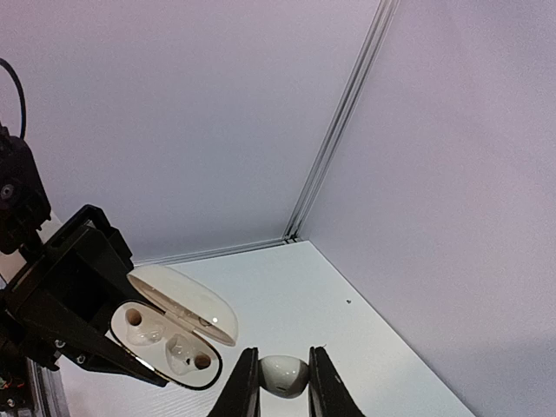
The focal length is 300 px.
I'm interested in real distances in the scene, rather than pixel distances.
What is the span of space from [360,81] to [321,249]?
48.0cm

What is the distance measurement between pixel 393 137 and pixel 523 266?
0.41 m

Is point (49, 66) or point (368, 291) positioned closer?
point (49, 66)

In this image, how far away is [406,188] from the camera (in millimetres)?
632

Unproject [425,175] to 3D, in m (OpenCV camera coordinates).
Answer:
(0.320, -0.072, 0.593)

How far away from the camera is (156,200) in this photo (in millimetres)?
593

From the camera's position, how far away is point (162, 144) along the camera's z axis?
0.53m

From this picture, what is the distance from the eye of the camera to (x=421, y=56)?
55.9cm

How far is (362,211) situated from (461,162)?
28.3 cm

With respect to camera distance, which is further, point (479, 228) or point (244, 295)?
point (244, 295)

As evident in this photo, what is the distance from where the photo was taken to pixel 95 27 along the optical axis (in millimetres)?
334

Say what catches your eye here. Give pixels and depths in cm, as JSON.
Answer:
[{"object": "white earbud", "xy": [284, 373], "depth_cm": 7.9}]

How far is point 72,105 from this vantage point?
38.3 centimetres

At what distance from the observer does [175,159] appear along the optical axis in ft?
1.86

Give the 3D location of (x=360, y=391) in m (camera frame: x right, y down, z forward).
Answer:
(0.159, 0.360, 0.489)

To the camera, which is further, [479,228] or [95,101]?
[479,228]

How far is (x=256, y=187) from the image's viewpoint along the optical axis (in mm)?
744

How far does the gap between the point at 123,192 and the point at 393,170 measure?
1.940 feet
